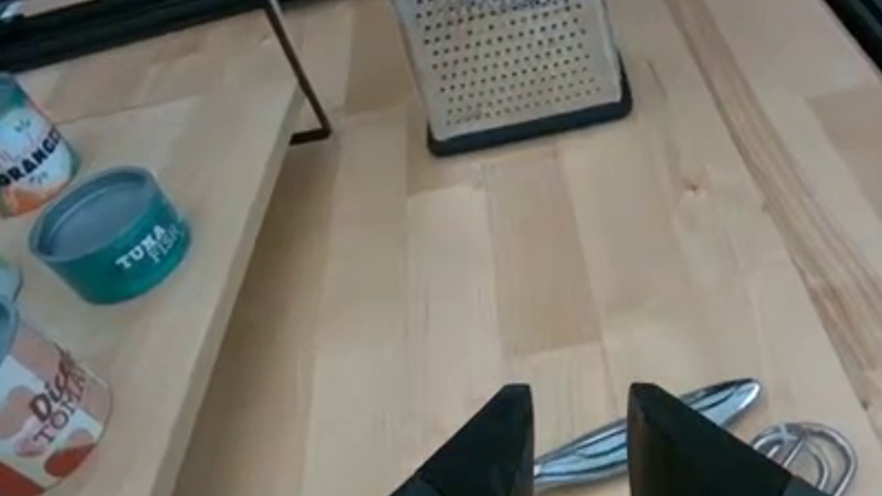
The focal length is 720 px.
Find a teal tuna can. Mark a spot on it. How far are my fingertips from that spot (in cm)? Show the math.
Where the fingertips would meet: at (576, 412), depth ~ 11.0 cm
Teal tuna can: at (111, 235), depth ~ 34.1 cm
Ahead = object depth - fingertip depth = 34.1 - 11.0 = 23.1 cm
Right of the fingertips ~ -20.0 cm
Down from the fingertips ~ -4.4 cm
Straight-line distance = sqrt(ahead**2 + right**2 + down**2) = sqrt(23.1**2 + (-20.0)**2 + (-4.4)**2) = 30.9 cm
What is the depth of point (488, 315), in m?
0.35
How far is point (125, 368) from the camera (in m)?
0.32
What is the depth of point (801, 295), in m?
0.32
